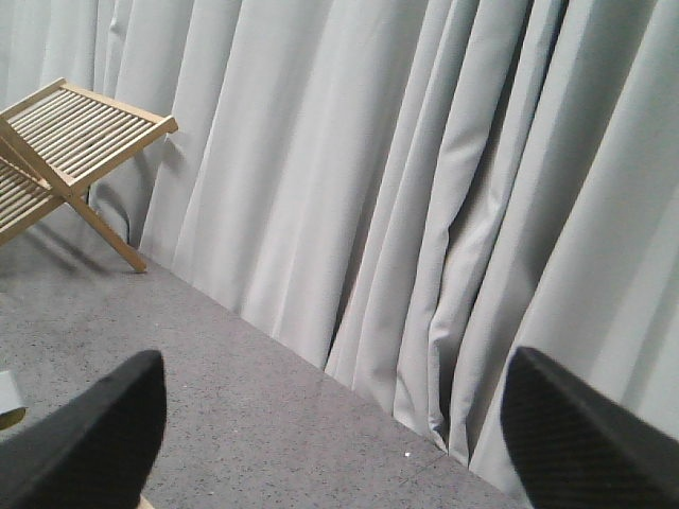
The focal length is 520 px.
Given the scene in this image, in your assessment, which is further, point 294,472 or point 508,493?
point 508,493

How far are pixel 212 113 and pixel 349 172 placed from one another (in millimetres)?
321

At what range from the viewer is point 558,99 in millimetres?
523

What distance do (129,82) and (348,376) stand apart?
70.2 centimetres

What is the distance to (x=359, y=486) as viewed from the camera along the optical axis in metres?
0.52

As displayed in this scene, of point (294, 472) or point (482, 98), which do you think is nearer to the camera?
point (294, 472)

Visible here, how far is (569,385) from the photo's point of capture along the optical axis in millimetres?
95

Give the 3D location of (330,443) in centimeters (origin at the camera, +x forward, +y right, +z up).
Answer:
(57.5, -1.4, -22.1)

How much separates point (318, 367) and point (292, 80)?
43.5cm

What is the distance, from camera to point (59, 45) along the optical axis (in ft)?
3.78

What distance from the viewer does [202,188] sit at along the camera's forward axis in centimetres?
88.4

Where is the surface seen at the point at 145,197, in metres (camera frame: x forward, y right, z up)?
(0.997, -0.377, 0.087)

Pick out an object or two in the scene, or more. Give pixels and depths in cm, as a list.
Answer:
- slatted wooden rack (64, 150): 87.2 cm

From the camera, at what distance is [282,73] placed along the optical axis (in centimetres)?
79.7

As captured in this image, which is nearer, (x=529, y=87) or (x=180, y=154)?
(x=529, y=87)

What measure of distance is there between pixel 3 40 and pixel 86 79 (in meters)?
0.44

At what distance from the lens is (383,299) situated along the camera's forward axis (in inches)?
25.78

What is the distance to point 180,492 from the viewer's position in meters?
0.45
